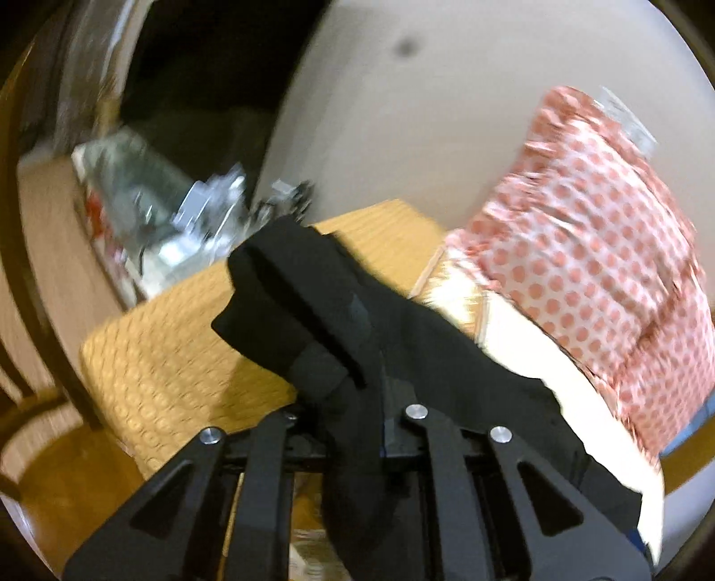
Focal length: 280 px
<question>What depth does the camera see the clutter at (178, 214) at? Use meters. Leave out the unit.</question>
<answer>0.495</answer>
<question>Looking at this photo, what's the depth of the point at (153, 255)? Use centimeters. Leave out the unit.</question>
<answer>55.2</answer>
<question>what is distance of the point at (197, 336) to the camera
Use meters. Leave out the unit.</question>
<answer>0.162</answer>
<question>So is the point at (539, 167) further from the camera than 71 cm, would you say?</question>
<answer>no</answer>
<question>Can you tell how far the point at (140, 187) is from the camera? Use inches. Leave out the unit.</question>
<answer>27.5</answer>
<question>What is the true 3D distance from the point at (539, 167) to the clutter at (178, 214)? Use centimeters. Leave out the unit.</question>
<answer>74.6</answer>
